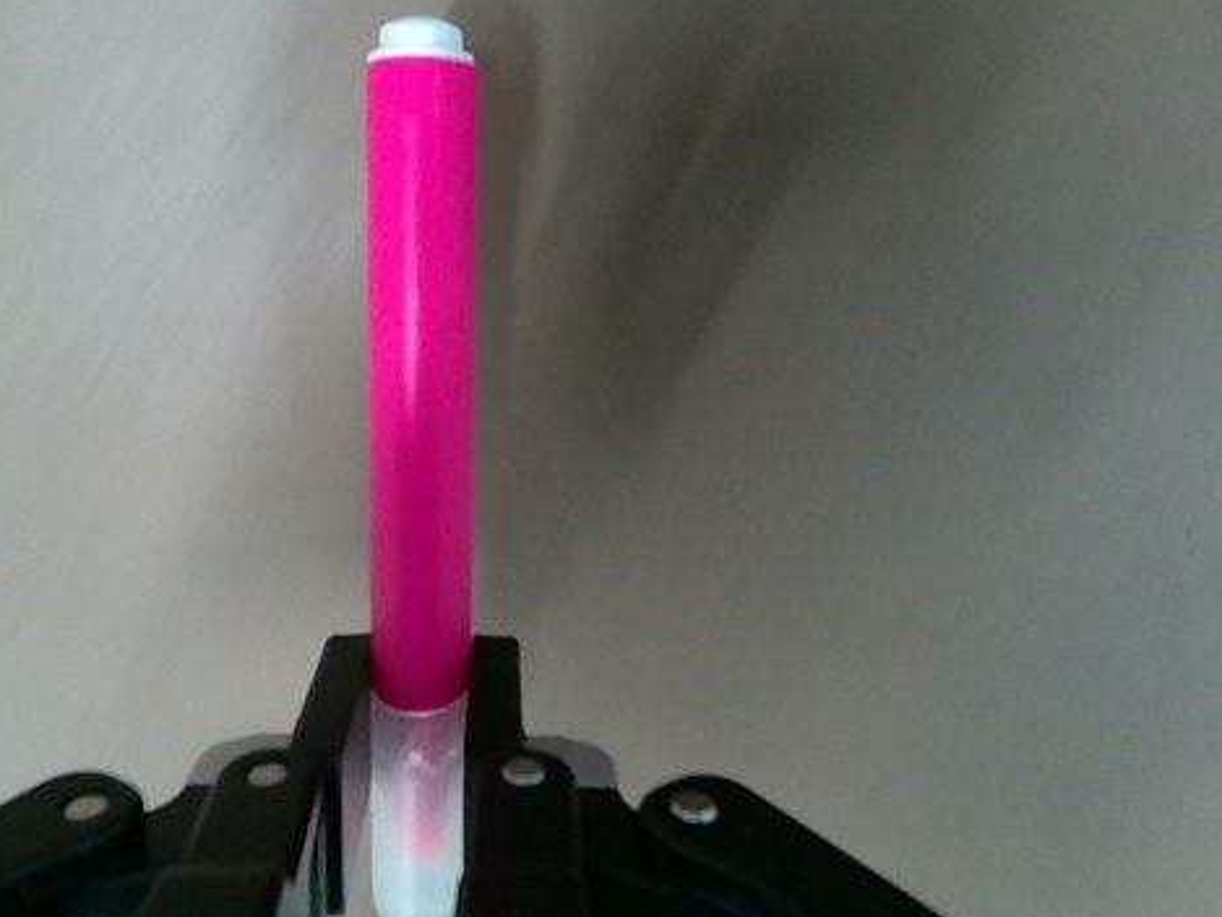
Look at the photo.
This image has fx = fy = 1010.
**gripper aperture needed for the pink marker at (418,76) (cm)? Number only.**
1.3

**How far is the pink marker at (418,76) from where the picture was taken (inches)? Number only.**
4.9

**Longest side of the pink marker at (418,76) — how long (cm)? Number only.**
9.4

